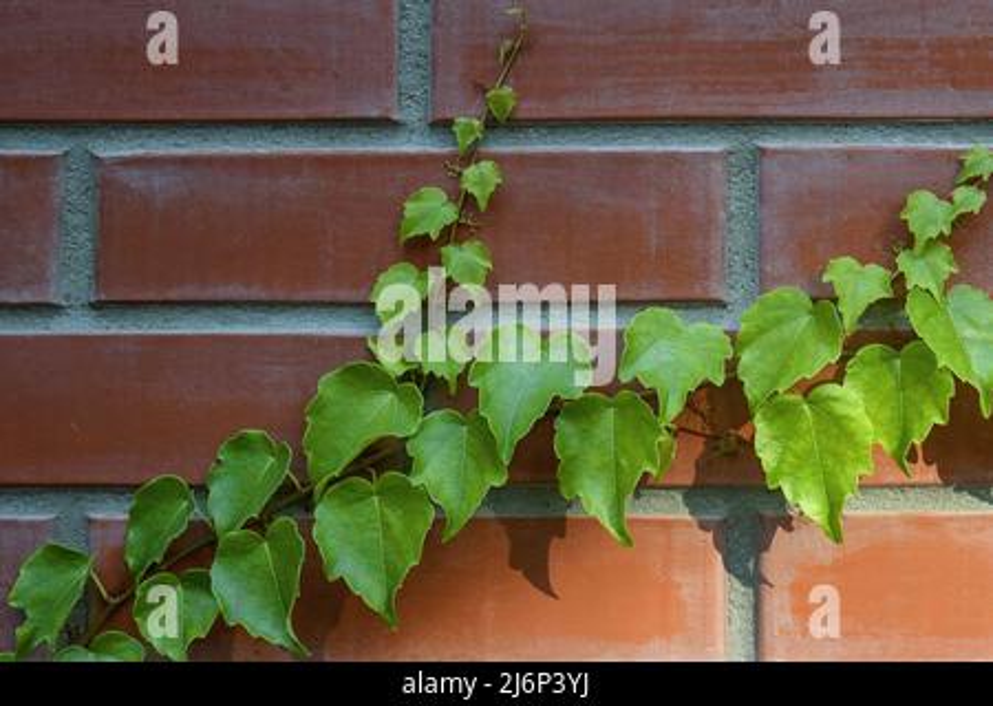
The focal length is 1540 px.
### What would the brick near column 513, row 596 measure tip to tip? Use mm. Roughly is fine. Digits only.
243

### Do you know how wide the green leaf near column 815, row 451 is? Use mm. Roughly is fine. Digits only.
43

